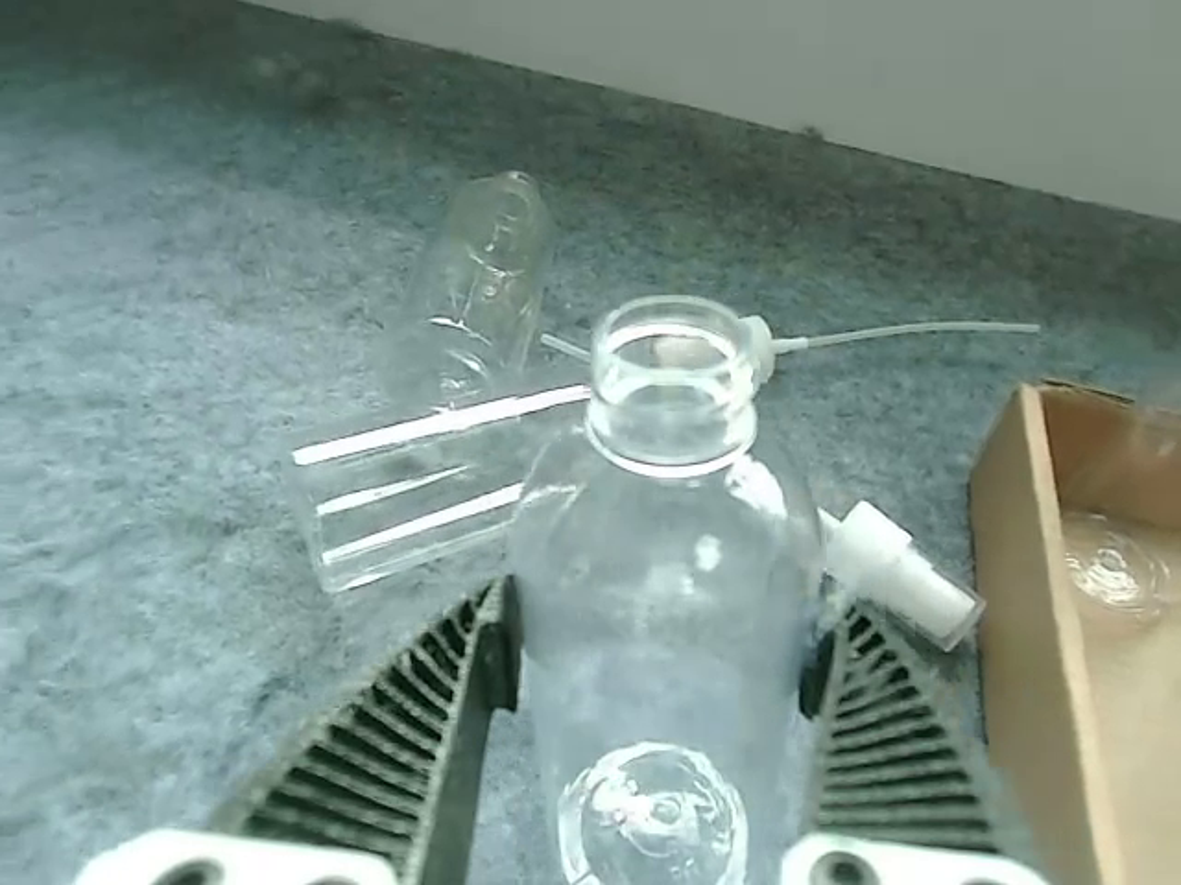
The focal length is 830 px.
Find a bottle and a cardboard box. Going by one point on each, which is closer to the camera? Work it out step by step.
Bottle: pixel (667, 554), depth ~ 10.4 cm
Cardboard box: pixel (1080, 677), depth ~ 18.2 cm
Depths: 10.4 < 18.2
Closer: bottle
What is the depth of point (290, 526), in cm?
23.3
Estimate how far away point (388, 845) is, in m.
0.08
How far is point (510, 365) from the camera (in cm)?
28.7
